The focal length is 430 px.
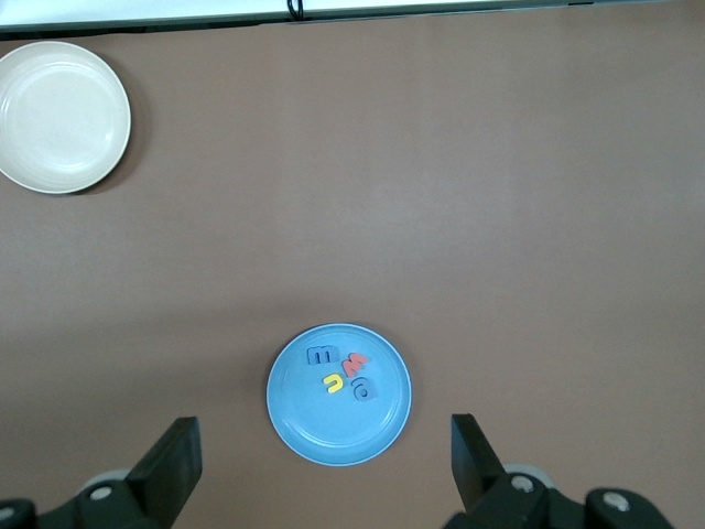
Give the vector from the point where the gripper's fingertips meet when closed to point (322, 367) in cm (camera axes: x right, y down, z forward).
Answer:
(-3.5, 8.1, 43.1)

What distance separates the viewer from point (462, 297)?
0.606 metres

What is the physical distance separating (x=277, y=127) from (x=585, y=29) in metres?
0.461

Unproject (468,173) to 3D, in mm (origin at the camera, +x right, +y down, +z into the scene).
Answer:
(161, -131, 602)

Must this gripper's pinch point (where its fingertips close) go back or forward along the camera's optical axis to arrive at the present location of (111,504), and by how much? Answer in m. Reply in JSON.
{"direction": "back", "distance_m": 0.065}

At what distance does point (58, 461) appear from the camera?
59.2 cm

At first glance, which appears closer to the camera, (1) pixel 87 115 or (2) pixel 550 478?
(1) pixel 87 115

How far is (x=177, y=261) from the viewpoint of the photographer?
23.29 inches

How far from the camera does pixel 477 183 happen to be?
603mm

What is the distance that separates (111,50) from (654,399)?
3.014 ft

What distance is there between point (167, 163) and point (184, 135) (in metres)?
0.046

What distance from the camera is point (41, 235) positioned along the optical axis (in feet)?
1.915

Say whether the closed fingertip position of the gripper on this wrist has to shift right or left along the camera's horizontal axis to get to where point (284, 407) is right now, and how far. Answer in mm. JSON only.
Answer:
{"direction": "left", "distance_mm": 86}

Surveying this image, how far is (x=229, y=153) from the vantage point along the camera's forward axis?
590 millimetres

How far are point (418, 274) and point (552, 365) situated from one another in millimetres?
236

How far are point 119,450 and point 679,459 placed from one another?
0.809 metres

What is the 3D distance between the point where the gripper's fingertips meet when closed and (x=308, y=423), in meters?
0.463

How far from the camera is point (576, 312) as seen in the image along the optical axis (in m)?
0.611

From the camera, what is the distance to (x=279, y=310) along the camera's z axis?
0.598m

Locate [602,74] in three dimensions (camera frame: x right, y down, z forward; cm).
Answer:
(35.4, -27.5, 60.4)

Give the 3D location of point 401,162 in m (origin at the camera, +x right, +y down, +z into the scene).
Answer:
(0.065, -0.145, 0.599)

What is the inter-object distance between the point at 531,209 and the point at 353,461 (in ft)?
1.416

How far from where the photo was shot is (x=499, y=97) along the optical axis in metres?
0.601
